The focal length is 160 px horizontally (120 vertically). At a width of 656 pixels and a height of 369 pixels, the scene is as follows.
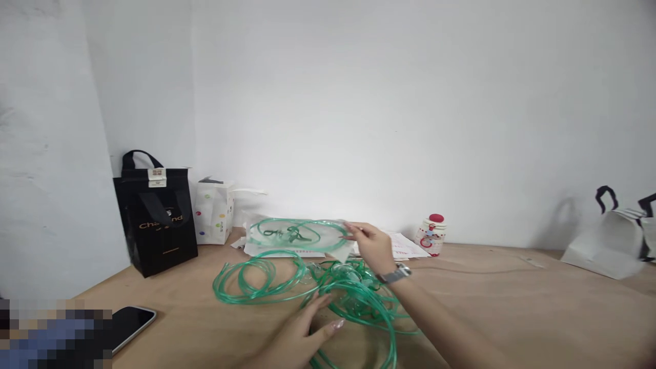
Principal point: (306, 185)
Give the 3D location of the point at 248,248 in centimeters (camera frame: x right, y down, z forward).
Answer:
(-17.2, 24.5, 47.5)

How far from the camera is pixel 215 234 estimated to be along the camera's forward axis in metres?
0.508

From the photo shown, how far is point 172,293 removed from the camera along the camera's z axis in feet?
1.090

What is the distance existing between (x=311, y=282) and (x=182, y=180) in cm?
44.9

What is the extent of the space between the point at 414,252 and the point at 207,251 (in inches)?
25.22

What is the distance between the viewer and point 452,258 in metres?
0.546

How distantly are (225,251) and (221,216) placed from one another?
141 millimetres

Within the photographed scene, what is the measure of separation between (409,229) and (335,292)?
0.465 metres

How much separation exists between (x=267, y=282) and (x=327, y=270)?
5.82 inches

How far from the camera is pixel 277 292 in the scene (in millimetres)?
354

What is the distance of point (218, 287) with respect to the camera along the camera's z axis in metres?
0.357

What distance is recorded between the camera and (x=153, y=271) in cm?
37.4

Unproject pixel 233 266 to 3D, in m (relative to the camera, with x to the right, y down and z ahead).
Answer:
(-0.184, 0.270, 0.408)

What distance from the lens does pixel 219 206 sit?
1.627ft

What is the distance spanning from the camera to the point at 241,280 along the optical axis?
38.5 centimetres

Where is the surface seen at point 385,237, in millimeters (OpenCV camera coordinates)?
(136, 121, 280)

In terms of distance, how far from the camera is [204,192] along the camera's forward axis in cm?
48.8
